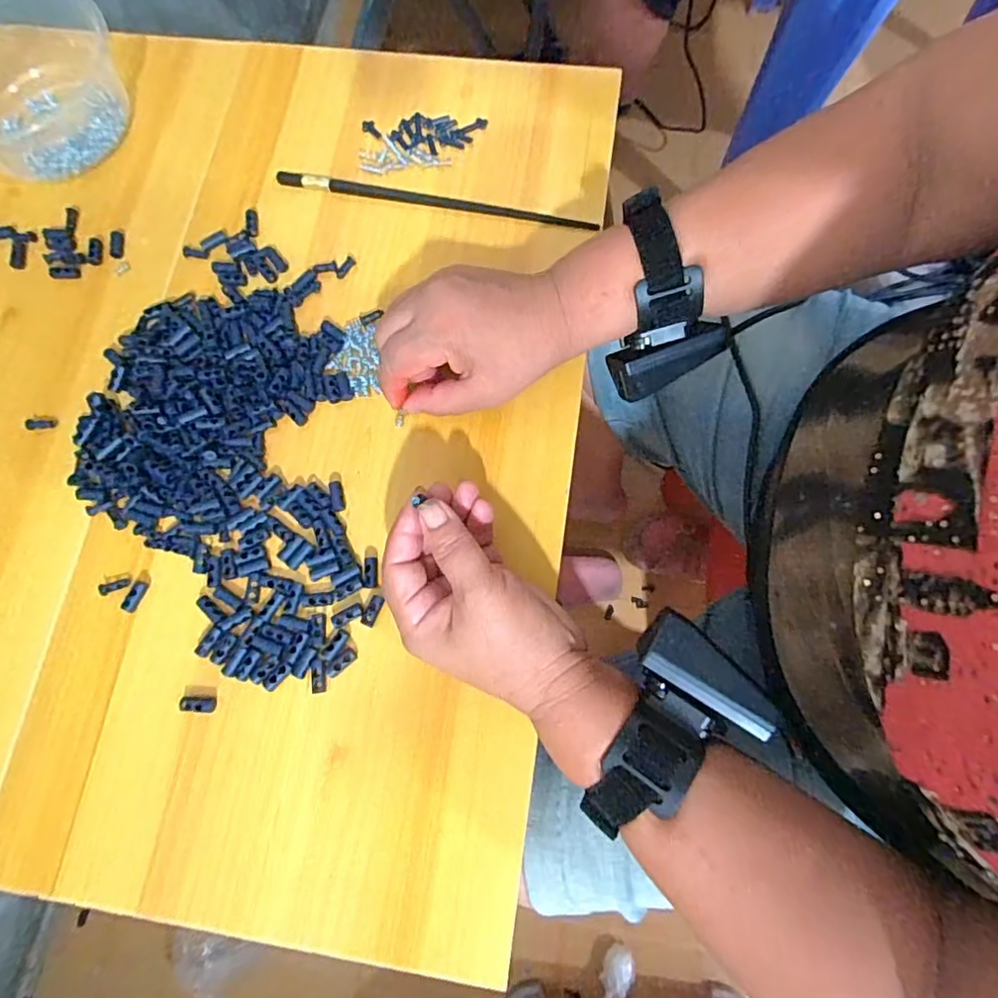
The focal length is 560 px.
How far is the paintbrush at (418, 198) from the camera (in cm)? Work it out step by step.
Opposite edges: (275, 176), (601, 225)
Physical size across the view ≈ 22.9 cm
Apparent size = √((601 − 275)² + (225 − 176)²) = 330 px
Depth = focal length × physical size ÷ apparent size = 560 × 22.9 ÷ 330 = 38.9 cm
